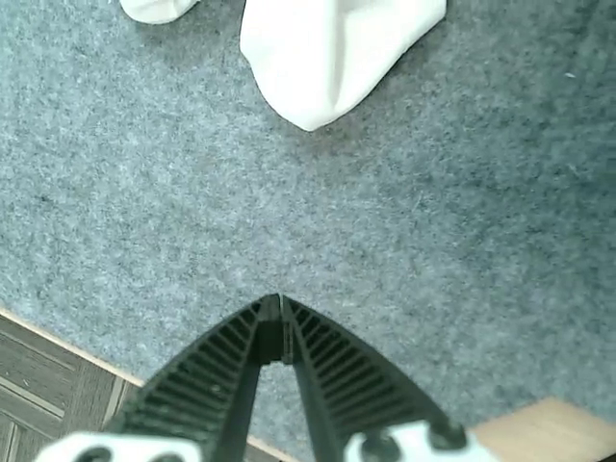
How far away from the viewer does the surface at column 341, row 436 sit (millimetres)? 80mm or so.
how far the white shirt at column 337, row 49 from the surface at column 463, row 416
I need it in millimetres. Best guess: 173mm.
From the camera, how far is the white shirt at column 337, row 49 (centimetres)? About 16.8cm from the camera.
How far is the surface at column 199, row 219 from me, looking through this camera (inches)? The depth is 8.7in.
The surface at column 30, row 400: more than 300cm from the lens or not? no
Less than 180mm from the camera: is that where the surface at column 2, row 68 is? no
